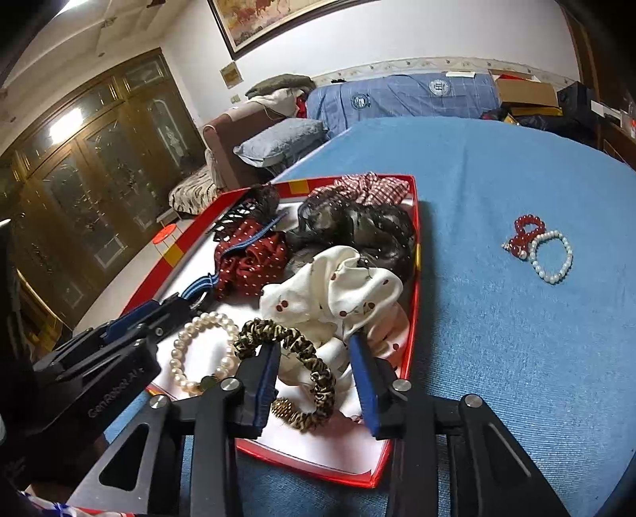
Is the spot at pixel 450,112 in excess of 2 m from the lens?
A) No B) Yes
A) No
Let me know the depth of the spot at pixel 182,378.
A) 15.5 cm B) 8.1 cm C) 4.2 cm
A) 15.5 cm
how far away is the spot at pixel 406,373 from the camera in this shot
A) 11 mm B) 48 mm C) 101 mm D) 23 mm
C) 101 mm
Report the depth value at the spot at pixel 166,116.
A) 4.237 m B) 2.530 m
B) 2.530 m
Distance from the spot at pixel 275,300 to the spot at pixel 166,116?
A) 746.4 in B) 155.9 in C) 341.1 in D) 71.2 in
B) 155.9 in
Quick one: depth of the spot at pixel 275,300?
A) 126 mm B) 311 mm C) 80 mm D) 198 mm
A) 126 mm
